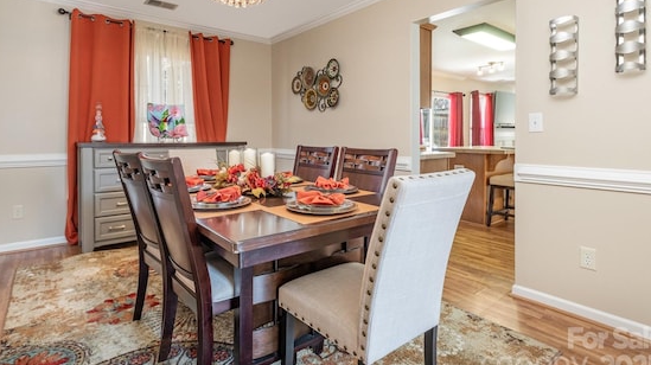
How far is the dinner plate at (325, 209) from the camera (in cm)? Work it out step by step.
Edges: (286, 209), (356, 207)
Physical span ≈ 28.3 cm
Span in pixels = sqrt((356 - 286)^2 + (209 - 207)^2) = 70 px
Focal length ≈ 350 px
Depth = focal length * physical span / span in pixels = 350 * 28.3 / 70 = 141.5 cm
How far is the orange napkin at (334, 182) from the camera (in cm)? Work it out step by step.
Edges: (314, 182), (349, 184)
Physical span ≈ 18.5 cm
Span in pixels = sqrt((349 - 314)^2 + (184 - 182)^2) = 35 px
Depth = focal length * physical span / span in pixels = 350 * 18.5 / 35 = 185.0 cm
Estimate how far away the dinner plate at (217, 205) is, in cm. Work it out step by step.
Edges: (192, 206), (251, 201)
Physical span ≈ 25.8 cm
Span in pixels = sqrt((251 - 192)^2 + (206 - 201)^2) = 59 px
Depth = focal length * physical span / span in pixels = 350 * 25.8 / 59 = 153.1 cm
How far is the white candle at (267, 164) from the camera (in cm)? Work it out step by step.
Edges: (267, 151), (268, 177)
Physical span ≈ 14.6 cm
Span in pixels = sqrt((268 - 267)^2 + (177 - 151)^2) = 26 px
Depth = focal length * physical span / span in pixels = 350 * 14.6 / 26 = 196.5 cm
